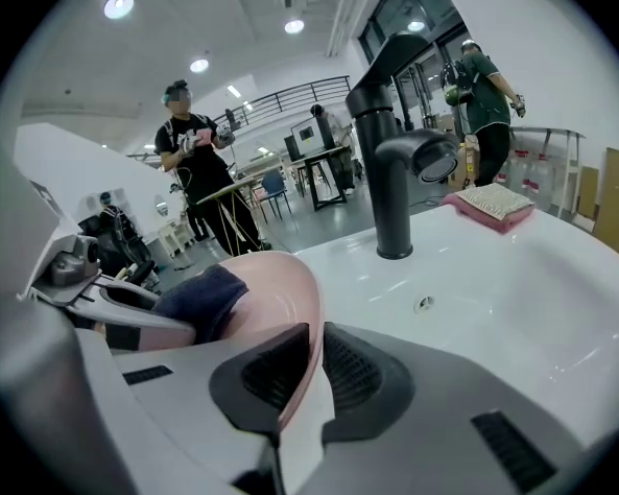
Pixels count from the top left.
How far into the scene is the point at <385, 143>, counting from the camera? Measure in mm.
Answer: 96 mm
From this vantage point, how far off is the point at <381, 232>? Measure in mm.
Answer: 168 mm
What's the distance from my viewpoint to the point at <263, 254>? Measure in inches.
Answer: 7.7 in
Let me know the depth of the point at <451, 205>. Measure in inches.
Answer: 8.3 in
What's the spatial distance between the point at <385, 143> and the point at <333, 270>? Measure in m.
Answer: 0.143 m
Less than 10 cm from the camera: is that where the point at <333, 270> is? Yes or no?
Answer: No
